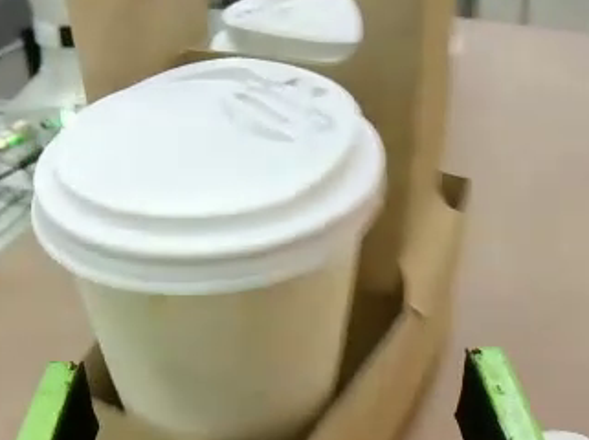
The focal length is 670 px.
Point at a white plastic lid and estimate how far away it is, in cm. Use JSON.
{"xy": [222, 175], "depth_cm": 14.6}
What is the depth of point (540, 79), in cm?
59.9
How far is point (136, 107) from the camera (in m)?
0.171
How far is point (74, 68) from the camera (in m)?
0.710
